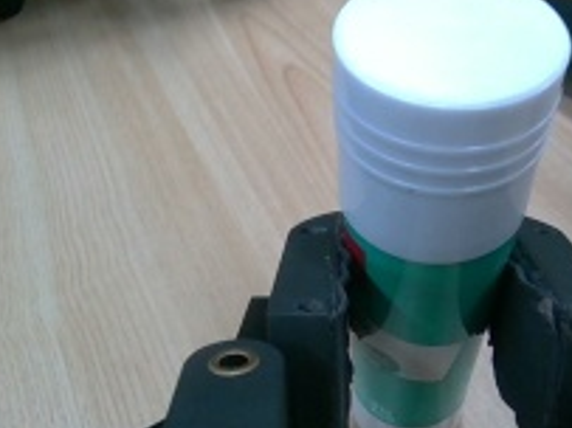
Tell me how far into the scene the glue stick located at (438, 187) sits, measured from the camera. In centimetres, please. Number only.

6.7

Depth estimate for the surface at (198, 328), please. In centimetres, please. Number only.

17.3

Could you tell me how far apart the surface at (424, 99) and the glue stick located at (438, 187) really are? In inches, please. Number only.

0.4

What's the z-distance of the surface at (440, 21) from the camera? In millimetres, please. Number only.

68

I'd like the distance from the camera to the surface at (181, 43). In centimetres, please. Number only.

27.4

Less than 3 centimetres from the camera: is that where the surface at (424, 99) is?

No

